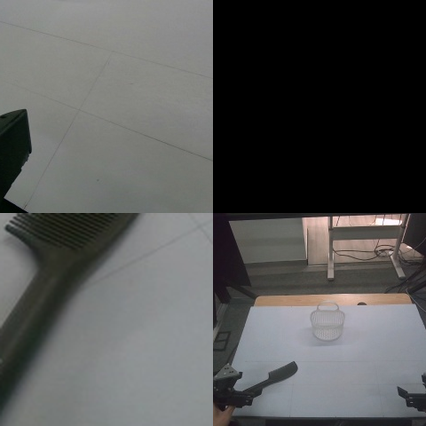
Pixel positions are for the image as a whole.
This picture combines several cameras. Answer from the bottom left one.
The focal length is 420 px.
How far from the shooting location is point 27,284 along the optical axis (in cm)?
19.8

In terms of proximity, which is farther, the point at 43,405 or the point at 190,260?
the point at 190,260

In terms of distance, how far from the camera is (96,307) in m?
0.202

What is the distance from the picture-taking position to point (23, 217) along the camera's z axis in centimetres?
20.3

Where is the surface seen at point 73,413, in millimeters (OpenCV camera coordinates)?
(-15, 41, 183)

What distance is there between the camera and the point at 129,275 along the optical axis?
211 millimetres

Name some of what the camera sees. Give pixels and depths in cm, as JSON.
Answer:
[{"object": "comb", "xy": [50, 296], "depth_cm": 18.4}]

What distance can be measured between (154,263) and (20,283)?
70mm

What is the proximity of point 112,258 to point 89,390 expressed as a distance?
0.224 ft

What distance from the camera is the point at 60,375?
0.187 metres

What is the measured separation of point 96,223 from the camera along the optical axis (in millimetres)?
207

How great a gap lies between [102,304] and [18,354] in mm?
52

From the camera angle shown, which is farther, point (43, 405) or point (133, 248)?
point (133, 248)

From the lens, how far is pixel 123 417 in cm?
18.7

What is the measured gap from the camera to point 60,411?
18.2 cm

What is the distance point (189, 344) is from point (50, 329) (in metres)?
0.067

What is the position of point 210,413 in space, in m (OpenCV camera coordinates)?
(0.046, 0.042, 0.196)
